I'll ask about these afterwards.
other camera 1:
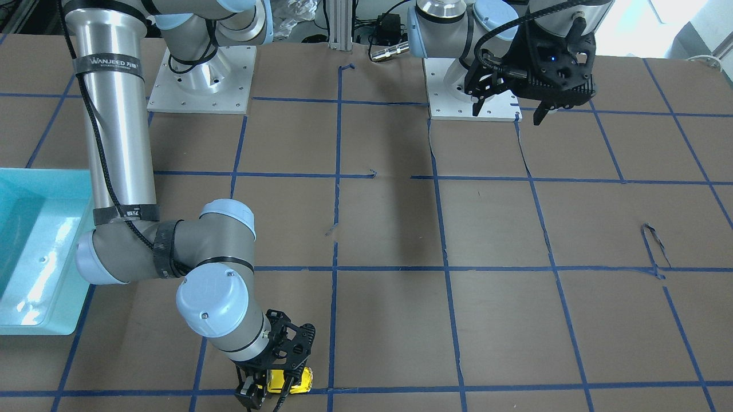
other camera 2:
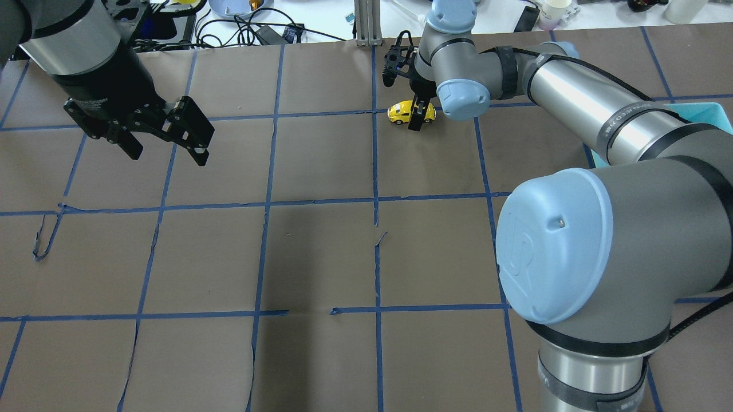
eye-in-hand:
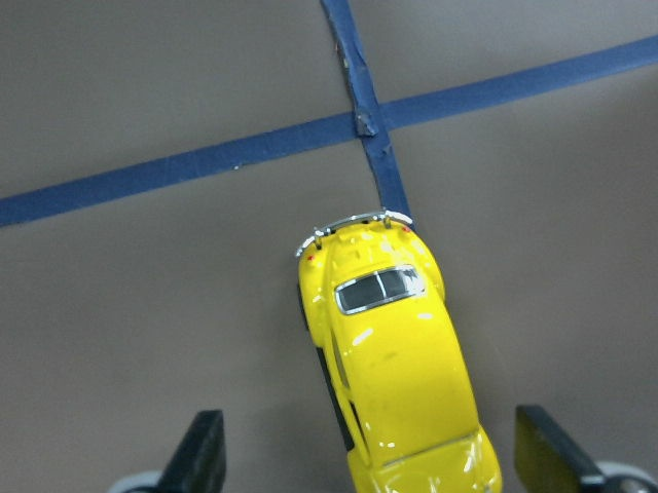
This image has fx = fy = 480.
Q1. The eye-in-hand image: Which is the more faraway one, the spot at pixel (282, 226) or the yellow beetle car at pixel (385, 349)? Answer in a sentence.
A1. The spot at pixel (282, 226) is the farther one.

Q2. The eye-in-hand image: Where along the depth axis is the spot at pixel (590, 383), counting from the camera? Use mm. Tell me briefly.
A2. Approximately 182 millimetres.

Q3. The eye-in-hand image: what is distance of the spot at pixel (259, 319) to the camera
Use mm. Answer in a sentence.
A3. It's about 172 millimetres away.

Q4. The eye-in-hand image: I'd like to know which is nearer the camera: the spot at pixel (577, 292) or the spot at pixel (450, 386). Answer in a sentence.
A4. The spot at pixel (450, 386) is nearer the lens.

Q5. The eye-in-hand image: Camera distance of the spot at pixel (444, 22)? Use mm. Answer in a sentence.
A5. It's 179 millimetres away.

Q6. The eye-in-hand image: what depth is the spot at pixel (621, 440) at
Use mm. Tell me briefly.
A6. Close to 183 millimetres.

